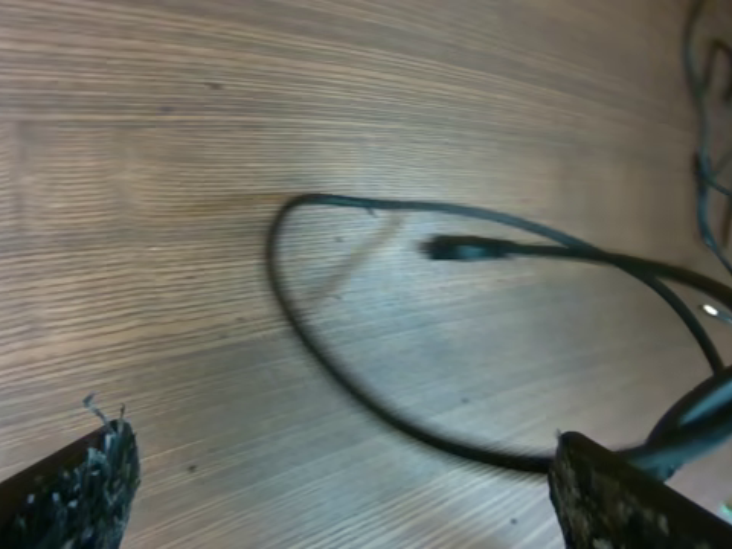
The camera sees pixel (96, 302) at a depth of 20.5 cm.
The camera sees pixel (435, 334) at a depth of 33.3 cm.
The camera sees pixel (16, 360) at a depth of 18.9 cm.
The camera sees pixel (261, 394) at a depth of 25.6 cm.
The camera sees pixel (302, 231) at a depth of 26.3 cm.
